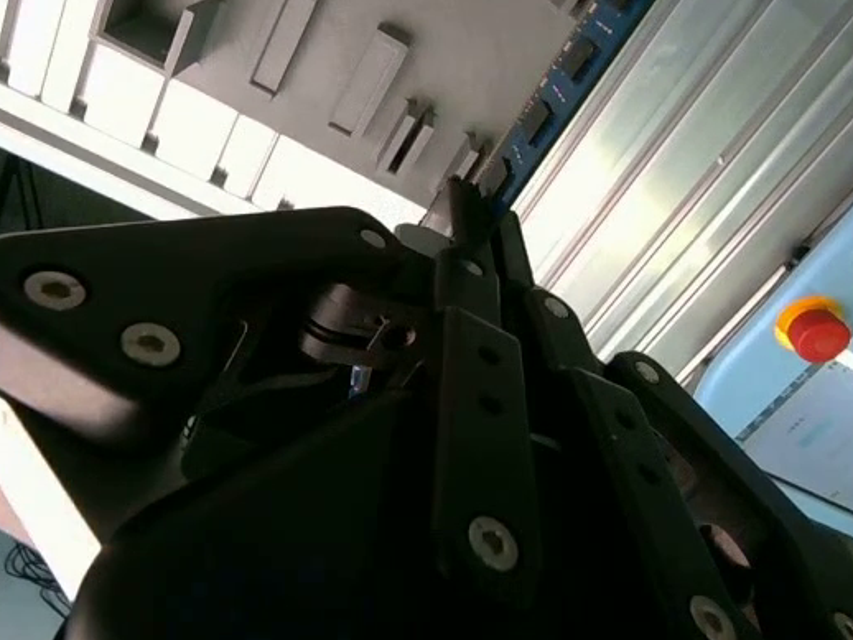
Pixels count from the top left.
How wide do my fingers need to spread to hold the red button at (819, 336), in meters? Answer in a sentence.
Side to side, the width of the red button at (819, 336) is about 0.028 meters.

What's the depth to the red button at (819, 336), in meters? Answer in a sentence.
The range from the camera to the red button at (819, 336) is 0.350 meters.

